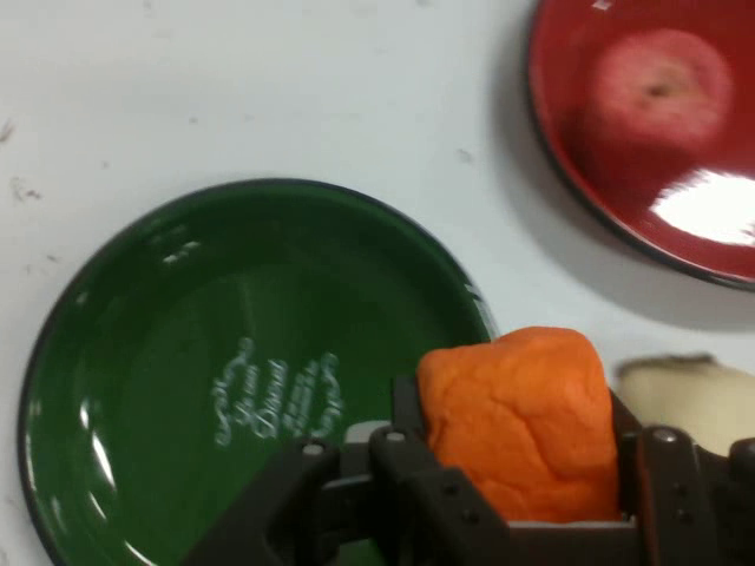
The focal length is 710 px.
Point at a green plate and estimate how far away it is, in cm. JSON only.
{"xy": [250, 318], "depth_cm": 36.6}
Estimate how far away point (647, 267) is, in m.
0.37
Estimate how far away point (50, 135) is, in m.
0.40
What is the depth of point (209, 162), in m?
0.40
